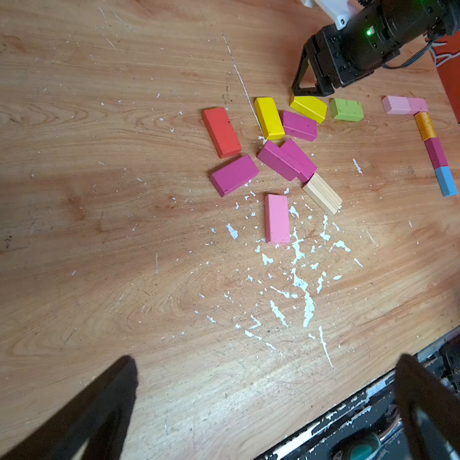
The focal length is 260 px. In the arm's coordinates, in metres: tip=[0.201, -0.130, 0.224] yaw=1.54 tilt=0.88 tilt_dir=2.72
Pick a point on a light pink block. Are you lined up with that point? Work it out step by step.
Light pink block: at (275, 202)
Going straight down, the gripper lands at: (185, 333)
Gap right in the picture ≈ 0.100 m
Gap up in the picture ≈ 0.149 m
Picture right, in the arm's axes = (cos(yaw), sin(yaw)) = (cos(1.54), sin(1.54)) = (0.031, 1.000)
Picture up, in the arm's axes = (-sin(yaw), cos(yaw)) = (-1.000, 0.031)
Move = gap right × picture right + gap up × picture up = 0.100 × (0.031, 1.000) + 0.149 × (-1.000, 0.031) = (-0.146, 0.105) m
New position = tip + move = (0.201, -0.130) + (-0.146, 0.105) = (0.055, -0.025) m
Length of the move = √((-0.146)² + 0.105²) = 0.180 m
Lined up (within 0.02 m)? 0.180 ≥ 0.02, so no
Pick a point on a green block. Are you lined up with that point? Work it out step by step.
Green block: at (347, 110)
Going straight down, the gripper lands at: (185, 333)
Gap right in the picture ≈ 0.234 m
Gap up in the picture ≈ 0.323 m
Picture right, in the arm's axes = (cos(yaw), sin(yaw)) = (cos(1.54), sin(1.54)) = (0.031, 1.000)
Picture up, in the arm's axes = (-sin(yaw), cos(yaw)) = (-1.000, 0.031)
Move = gap right × picture right + gap up × picture up = 0.234 × (0.031, 1.000) + 0.323 × (-1.000, 0.031) = (-0.316, 0.244) m
New position = tip + move = (0.201, -0.130) + (-0.316, 0.244) = (-0.115, 0.114) m
Length of the move = √((-0.316)² + 0.244²) = 0.399 m
Lined up (within 0.02 m)? 0.399 ≥ 0.02, so no
